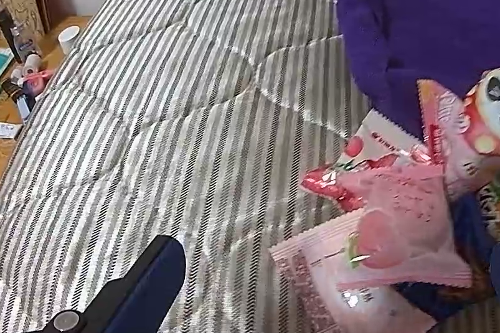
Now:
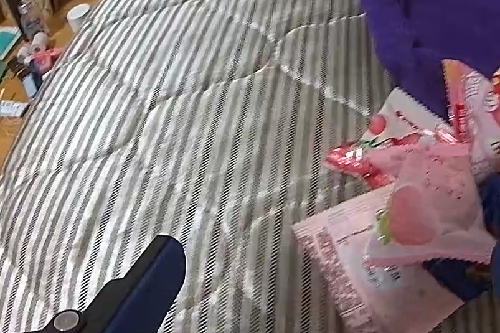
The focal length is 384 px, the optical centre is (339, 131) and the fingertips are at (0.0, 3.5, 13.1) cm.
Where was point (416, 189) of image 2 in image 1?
[385, 213]
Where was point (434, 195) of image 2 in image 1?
[403, 219]
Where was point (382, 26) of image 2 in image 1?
[358, 47]
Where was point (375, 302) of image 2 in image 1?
[348, 323]
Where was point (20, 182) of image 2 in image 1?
[12, 207]
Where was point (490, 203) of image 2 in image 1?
[462, 224]
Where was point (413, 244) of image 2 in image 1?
[382, 267]
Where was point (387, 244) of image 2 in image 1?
[356, 267]
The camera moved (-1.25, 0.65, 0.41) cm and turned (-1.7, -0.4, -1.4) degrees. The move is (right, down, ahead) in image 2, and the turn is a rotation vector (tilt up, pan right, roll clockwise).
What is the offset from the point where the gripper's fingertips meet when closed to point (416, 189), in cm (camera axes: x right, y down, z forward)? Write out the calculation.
Same point in image 1: (385, 213)
Lens distortion: small
Without the rotation = (385, 213) rotated by (1.7, 0.4, 1.4) degrees = (386, 202)
Parallax in x = 386 - 416 = -30 px
Pixels from centre = 386 - 339 = 47 px
Depth = (focal length * move right - pixels from centre * move ahead) / parallax = (384 * (-1.25) - 47 * 0.41) / (-30) = (-480 - 19.27) / (-30) = -499.27 / (-30) = 16.6 cm
Right of the camera = (x - centre x) * depth / focal length = (416 - 339) * 16.6 / 384 = 3.3 cm
Down from the camera = (y - centre y) * depth / focal length = (189 - 131) * 16.6 / 384 = 2.5 cm
Offset = (right, down, depth) - fingertips = (3.3, 2.5, 16.6) - (0.0, 3.5, 13.1) = (3.3, -1.0, 3.5) cm
Would closing now pinch that exact spot? no
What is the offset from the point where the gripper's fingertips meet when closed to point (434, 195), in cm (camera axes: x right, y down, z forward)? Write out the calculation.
Same point in image 1: (403, 219)
Lens distortion: small
Without the rotation = (403, 219) rotated by (1.7, 0.4, 1.4) degrees = (403, 209)
Parallax in x = 403 - 434 = -31 px
Pixels from centre = 403 - 339 = 64 px
Depth = (focal length * move right - pixels from centre * move ahead) / parallax = (384 * (-1.25) - 64 * 0.41) / (-31) = (-480 - 26.24) / (-31) = -506.24 / (-31) = 16.3 cm
Right of the camera ≈ 4.2 cm
Down from the camera ≈ 2.8 cm
Offset = (right, down, depth) - fingertips = (4.2, 2.8, 16.3) - (0.0, 3.5, 13.1) = (4.2, -0.7, 3.2) cm
Would closing now pinch that exact spot? no
